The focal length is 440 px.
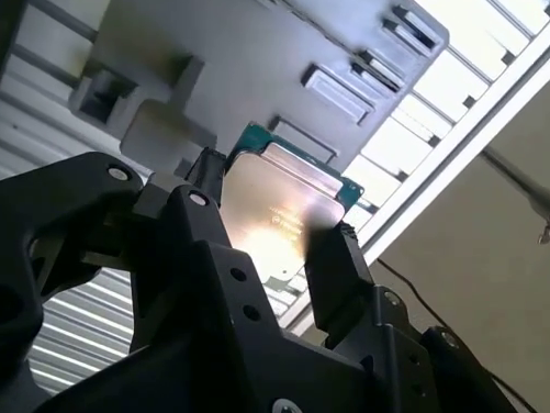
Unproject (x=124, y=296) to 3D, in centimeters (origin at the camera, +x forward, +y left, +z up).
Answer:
(44.0, 15.5, -9.2)

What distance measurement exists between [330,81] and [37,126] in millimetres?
235

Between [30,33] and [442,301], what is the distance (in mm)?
1578

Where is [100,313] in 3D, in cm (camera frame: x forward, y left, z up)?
(44.9, 18.5, -11.3)

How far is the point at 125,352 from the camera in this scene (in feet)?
1.574

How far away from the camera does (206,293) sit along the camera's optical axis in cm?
7.9

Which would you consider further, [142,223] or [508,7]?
[508,7]

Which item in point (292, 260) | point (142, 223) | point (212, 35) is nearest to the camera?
point (142, 223)

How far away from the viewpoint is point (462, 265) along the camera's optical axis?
1.503 m

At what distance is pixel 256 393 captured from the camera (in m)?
0.061

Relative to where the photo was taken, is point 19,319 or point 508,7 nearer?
point 19,319

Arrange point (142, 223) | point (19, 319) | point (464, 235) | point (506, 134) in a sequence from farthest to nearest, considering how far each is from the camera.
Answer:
1. point (464, 235)
2. point (506, 134)
3. point (142, 223)
4. point (19, 319)

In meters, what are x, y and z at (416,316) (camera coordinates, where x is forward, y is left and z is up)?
(1.626, -0.529, -0.414)

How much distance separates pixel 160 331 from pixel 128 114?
283 millimetres

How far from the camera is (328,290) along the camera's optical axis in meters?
0.137

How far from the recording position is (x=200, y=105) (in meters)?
0.339

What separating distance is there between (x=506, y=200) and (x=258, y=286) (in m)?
1.481

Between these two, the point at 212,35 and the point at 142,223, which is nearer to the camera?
the point at 142,223

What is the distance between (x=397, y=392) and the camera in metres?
0.078

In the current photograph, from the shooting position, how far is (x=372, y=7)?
12.25 inches

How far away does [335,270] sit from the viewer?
0.458 ft

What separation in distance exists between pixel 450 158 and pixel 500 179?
109.3cm

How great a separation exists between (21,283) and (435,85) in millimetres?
347
